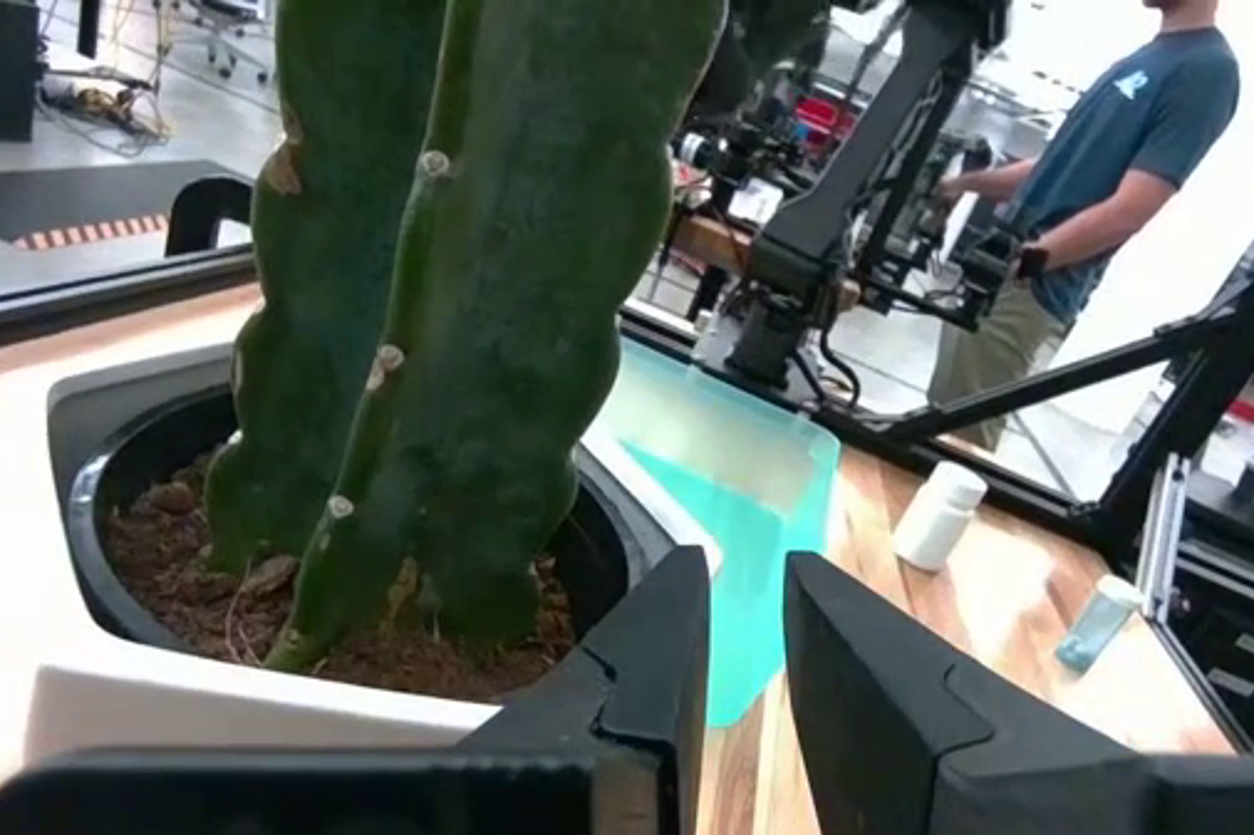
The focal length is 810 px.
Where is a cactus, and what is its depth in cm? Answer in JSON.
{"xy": [472, 382], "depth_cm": 14.4}
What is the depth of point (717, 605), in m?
0.450
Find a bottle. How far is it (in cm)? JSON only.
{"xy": [1116, 598], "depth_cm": 51.4}
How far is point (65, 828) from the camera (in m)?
0.035
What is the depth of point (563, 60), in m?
0.126
